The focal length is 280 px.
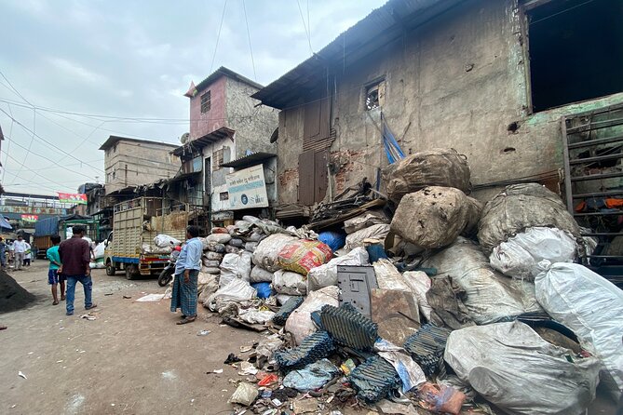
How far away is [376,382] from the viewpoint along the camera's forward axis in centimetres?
215

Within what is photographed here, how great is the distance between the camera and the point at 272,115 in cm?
1478

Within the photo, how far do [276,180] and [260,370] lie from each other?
25.7 ft

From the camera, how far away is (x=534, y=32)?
5762 mm

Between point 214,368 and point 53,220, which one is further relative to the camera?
point 53,220

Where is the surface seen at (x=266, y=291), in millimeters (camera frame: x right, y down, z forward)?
(-820, 1546, 5164)

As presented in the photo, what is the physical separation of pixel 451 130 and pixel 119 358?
649 centimetres

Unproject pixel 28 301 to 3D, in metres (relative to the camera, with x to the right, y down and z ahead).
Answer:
(-6.29, 2.10, 6.26)

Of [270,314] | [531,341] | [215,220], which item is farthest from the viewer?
[215,220]

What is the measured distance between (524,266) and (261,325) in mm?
3244

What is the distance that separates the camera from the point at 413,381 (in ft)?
7.27

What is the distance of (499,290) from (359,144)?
5264 mm

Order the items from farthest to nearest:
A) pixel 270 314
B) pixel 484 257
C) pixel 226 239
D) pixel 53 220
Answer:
pixel 53 220 > pixel 226 239 > pixel 270 314 > pixel 484 257

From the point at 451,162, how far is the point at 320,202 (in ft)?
14.1

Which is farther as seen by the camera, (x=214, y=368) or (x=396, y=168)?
(x=396, y=168)

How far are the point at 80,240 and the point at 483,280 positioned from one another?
675cm

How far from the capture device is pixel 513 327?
219cm

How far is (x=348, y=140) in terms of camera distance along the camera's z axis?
25.3ft

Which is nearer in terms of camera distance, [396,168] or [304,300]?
[304,300]

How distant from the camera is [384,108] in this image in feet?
22.9

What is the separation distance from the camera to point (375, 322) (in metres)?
3.04

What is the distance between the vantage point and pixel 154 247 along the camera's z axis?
8.77 meters

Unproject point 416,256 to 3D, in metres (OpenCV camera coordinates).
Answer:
(1.53, 0.71, 4.08)
